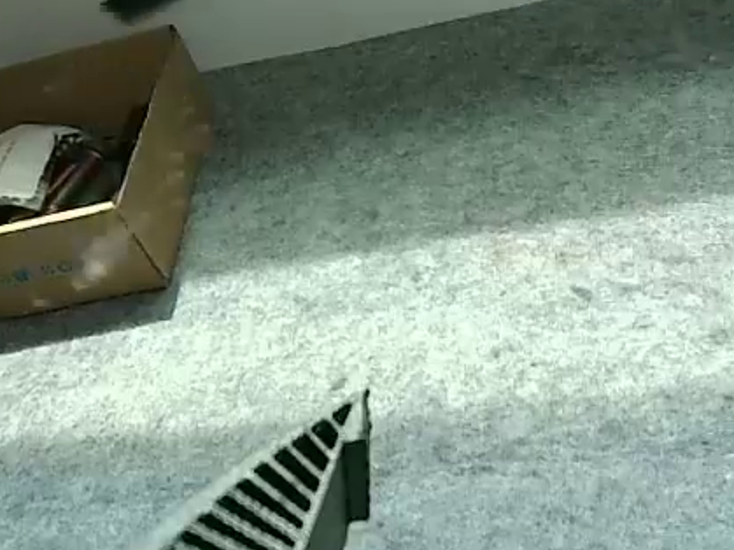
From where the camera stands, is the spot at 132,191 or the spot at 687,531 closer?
the spot at 687,531

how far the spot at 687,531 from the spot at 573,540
0.032 meters

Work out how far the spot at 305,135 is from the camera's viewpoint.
0.406 meters

